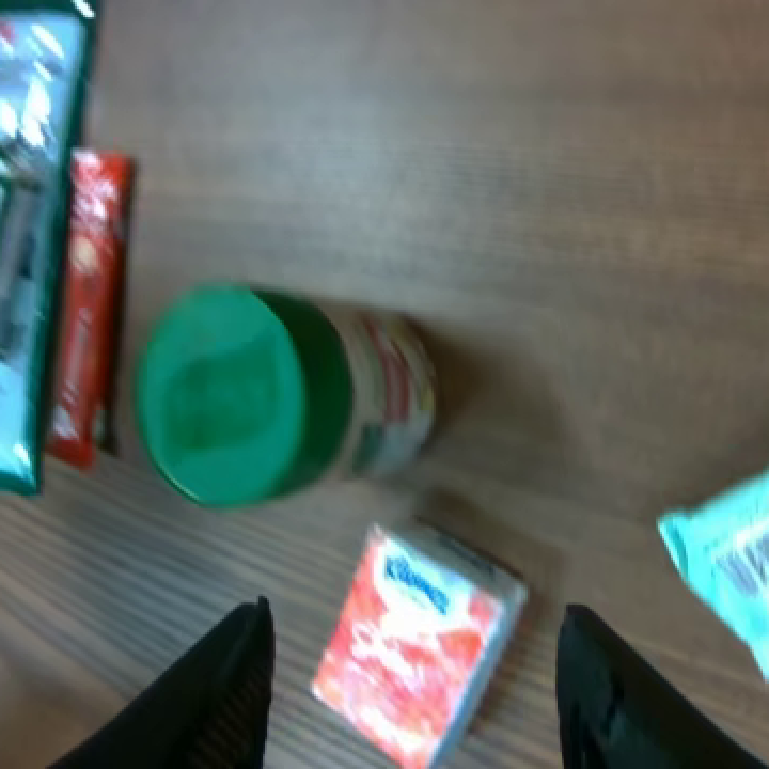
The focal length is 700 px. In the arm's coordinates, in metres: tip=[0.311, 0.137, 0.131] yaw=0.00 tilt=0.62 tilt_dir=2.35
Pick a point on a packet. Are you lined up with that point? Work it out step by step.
Packet: at (432, 605)
Spot straight below the gripper: (618, 488)
Error right in the image ≈ -0.057 m
Error up in the image ≈ -0.040 m
Image right, in the arm's axes = (cos(yaw), sin(yaw)) = (cos(0.00), sin(0.00)) = (1.000, 0.000)
Image up, in the arm's axes = (-sin(yaw), cos(yaw)) = (0.000, 1.000)
Move = error right × image right + error up × image up = -0.057 × (1.000, 0.000) + (-0.040) × (0.000, 1.000) = (-0.057, -0.040) m
New position = tip + move = (0.311, 0.137) + (-0.057, -0.040) = (0.254, 0.097) m
Distance to move = √((-0.057)² + (-0.040)²) = 0.070 m
Lined up (within 0.02 m)? 0.070 ≥ 0.02, so no
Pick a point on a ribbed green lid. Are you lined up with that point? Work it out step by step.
Ribbed green lid: at (242, 381)
Spot straight below the gripper: (618, 488)
Error right in the image ≈ -0.089 m
Error up in the image ≈ 0.035 m
Image right, in the arm's axes = (cos(yaw), sin(yaw)) = (cos(0.00), sin(0.00)) = (1.000, 0.000)
Image up, in the arm's axes = (-sin(yaw), cos(yaw)) = (0.000, 1.000)
Move = error right × image right + error up × image up = -0.089 × (1.000, 0.000) + 0.035 × (0.000, 1.000) = (-0.089, 0.035) m
New position = tip + move = (0.311, 0.137) + (-0.089, 0.035) = (0.222, 0.172) m
Distance to move = √((-0.089)² + 0.035²) = 0.096 m
Lined up (within 0.02 m)? 0.096 ≥ 0.02, so no
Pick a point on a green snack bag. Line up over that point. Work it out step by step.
Green snack bag: at (5, 63)
Spot straight below the gripper: (618, 488)
Error right in the image ≈ -0.308 m
Error up in the image ≈ 0.199 m
Image right, in the arm's axes = (cos(yaw), sin(yaw)) = (cos(0.00), sin(0.00)) = (1.000, 0.000)
Image up, in the arm's axes = (-sin(yaw), cos(yaw)) = (0.000, 1.000)
Move = error right × image right + error up × image up = -0.308 × (1.000, 0.000) + 0.199 × (0.000, 1.000) = (-0.308, 0.199) m
New position = tip + move = (0.311, 0.137) + (-0.308, 0.199) = (0.003, 0.336) m
Distance to move = √((-0.308)² + 0.199²) = 0.367 m
Lined up already (within 0.02 m)? 0.367 ≥ 0.02, so no
